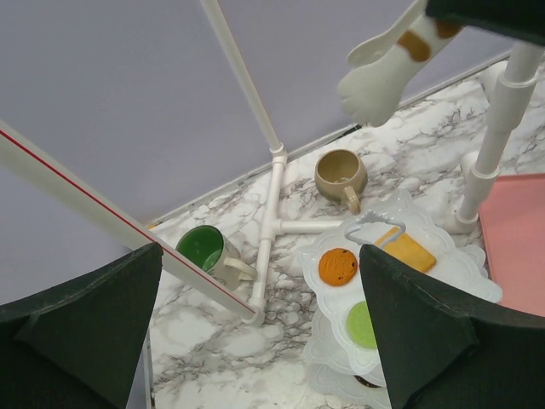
If I put my fingers on the left side of the white pipe at pixel [21, 157], from the camera's view, are they between the white pipe at pixel [21, 157] and the green macaron at pixel [358, 321]?
A) no
B) yes
Answer:
A
Counting sideways only, which of the white pipe at pixel [21, 157] or the green macaron at pixel [358, 321] sits farther from the right side of the frame?
A) the green macaron
B) the white pipe
Answer:
B
